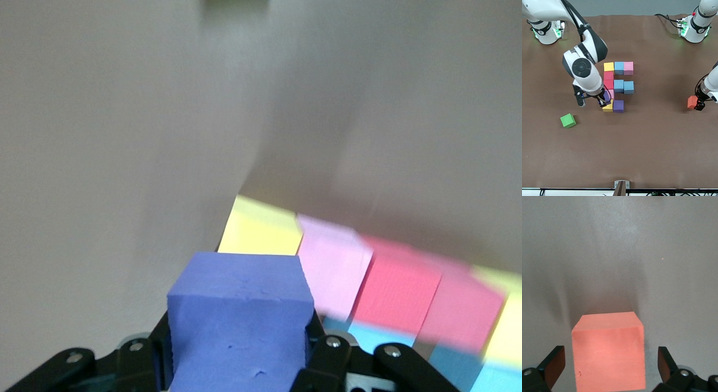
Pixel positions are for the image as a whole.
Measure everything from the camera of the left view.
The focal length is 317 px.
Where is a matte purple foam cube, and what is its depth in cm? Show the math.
Position in the image: (240, 314)
Endpoints: (168, 321), (309, 321)
Size in the image = 309 - 168 = 141 px
Real size ≈ 5.7 cm
Distance from the camera = focal length · real size / size in the image = 317 · 5.7 / 141 = 12.8 cm
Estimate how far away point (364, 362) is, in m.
0.108
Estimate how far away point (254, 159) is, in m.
0.302
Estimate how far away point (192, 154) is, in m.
0.300
